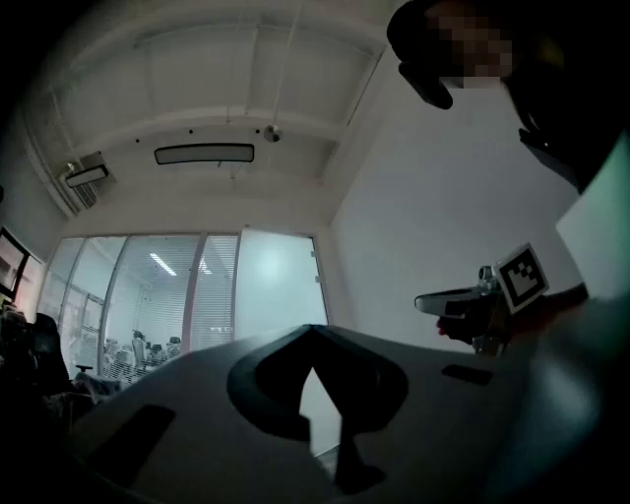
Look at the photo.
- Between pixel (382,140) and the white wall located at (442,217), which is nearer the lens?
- the white wall located at (442,217)
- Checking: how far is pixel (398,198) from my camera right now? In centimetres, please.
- 95.2 centimetres
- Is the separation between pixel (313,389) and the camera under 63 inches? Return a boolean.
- true
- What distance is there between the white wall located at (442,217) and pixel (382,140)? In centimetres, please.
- 87.9 centimetres
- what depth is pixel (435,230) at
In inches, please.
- 27.3 inches
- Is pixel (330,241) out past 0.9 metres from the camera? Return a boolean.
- true
